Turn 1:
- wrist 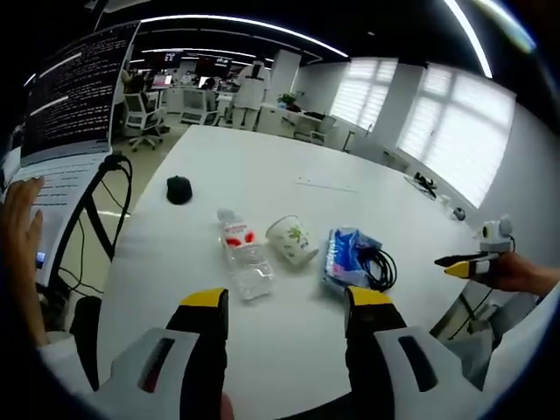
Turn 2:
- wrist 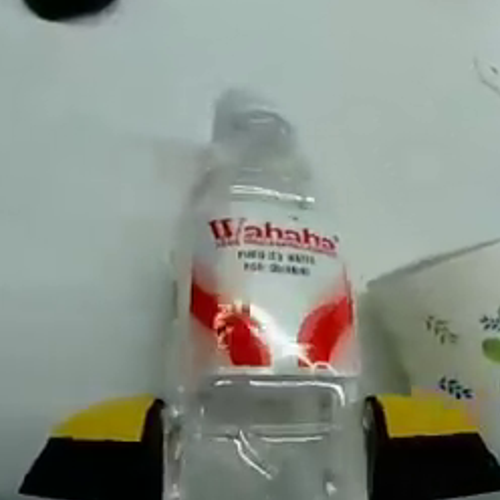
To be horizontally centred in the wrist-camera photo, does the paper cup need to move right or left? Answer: left
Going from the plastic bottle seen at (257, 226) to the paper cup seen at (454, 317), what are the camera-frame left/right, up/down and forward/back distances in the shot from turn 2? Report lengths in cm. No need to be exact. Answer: right 7, down 3, forward 2
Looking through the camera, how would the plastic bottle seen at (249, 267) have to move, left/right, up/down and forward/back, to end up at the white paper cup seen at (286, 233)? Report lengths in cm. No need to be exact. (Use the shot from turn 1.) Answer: right 6, up 5, forward 2
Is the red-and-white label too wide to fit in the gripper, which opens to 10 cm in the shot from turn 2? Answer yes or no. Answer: No
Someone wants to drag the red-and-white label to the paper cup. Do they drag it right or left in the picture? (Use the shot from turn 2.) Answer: right
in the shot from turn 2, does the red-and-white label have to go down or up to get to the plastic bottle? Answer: up
